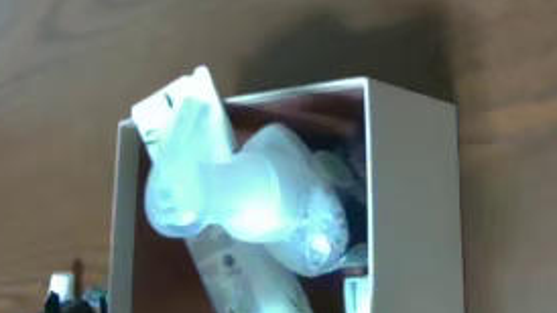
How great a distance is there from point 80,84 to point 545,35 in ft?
1.424

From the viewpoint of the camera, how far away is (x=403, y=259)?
1.021 feet

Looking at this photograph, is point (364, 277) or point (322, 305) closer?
point (364, 277)

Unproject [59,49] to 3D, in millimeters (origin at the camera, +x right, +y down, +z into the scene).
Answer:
(-196, -101, 663)

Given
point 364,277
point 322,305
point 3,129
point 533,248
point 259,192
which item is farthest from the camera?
point 3,129

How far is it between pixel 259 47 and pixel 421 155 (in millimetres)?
190

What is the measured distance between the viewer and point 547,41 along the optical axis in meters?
0.336

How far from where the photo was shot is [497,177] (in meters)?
0.351

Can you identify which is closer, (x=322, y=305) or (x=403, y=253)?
(x=403, y=253)

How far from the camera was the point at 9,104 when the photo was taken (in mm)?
714

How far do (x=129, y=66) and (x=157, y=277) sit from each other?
0.715 ft

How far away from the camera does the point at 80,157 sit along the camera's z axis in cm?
62.2

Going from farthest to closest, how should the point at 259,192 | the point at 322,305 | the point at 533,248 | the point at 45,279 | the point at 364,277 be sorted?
the point at 45,279 → the point at 322,305 → the point at 364,277 → the point at 533,248 → the point at 259,192

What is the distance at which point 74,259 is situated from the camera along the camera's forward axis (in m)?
0.610

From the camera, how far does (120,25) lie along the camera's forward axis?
60.3 centimetres

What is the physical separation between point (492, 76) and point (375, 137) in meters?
0.099

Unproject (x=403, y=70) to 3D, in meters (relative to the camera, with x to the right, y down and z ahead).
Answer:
(0.078, -0.053, 0.399)

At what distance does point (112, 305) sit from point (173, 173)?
0.494 ft

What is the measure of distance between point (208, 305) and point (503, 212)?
0.216 m

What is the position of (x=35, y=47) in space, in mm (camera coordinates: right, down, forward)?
(-227, -107, 693)

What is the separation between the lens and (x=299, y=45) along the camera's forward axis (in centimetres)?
46.0

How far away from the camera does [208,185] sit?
29.7cm

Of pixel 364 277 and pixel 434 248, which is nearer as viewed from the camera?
pixel 434 248
